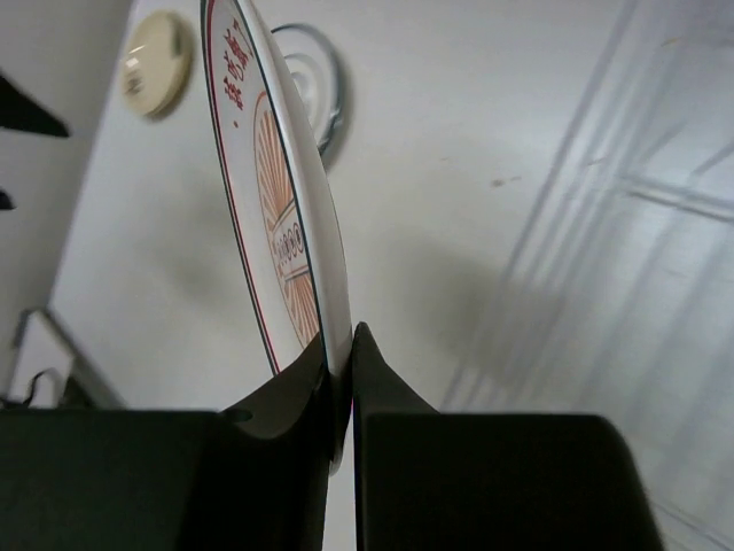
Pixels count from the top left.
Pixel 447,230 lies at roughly 15.7 in from the camera.
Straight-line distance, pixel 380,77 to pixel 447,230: 7.0 in.
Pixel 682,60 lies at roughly 12.1 in from the camera.
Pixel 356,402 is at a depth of 3.3 in.
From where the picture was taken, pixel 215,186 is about 22.9 in away.
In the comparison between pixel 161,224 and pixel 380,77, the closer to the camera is pixel 380,77.
